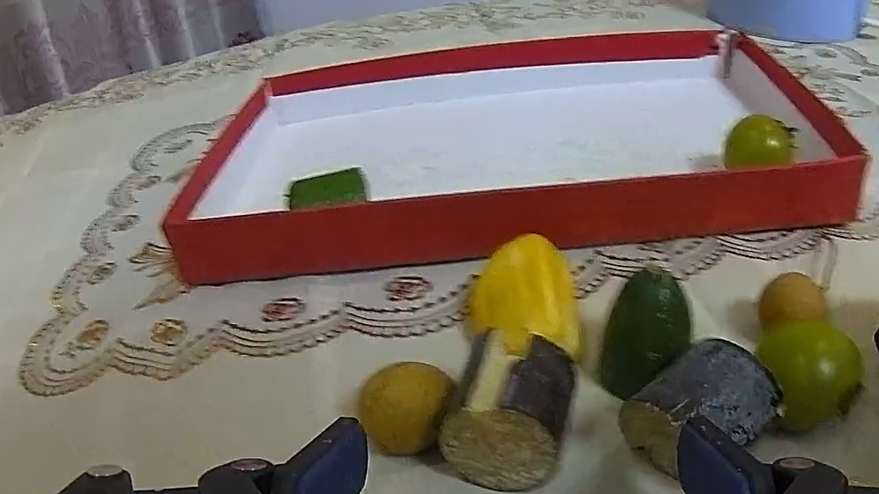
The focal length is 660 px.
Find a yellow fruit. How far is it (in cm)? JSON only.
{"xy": [405, 399], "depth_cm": 18.7}
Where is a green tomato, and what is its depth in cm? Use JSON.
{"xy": [811, 359], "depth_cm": 17.6}
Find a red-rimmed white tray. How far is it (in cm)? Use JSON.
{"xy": [585, 140], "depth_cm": 36.1}
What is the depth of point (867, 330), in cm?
22.7
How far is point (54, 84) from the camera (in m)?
0.802
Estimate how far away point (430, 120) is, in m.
0.397
